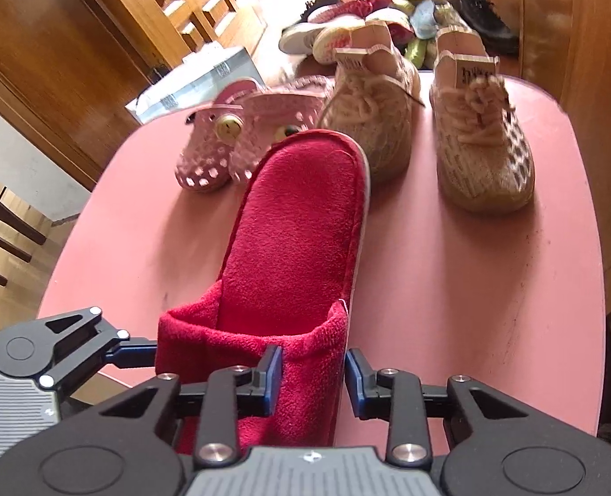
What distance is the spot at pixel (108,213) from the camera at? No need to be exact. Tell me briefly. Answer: About 38 centimeters.
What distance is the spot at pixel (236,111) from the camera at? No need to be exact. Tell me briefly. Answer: About 28 centimeters.
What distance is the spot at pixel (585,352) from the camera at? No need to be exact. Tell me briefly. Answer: About 13 centimeters.
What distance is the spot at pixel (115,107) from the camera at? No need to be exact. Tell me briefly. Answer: About 56 centimeters.
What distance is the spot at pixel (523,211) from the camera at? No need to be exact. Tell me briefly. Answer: About 19 centimeters.
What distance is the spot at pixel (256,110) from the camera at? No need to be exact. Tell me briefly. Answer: About 26 centimeters.
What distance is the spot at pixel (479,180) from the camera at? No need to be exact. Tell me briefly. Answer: It's 18 centimeters away.
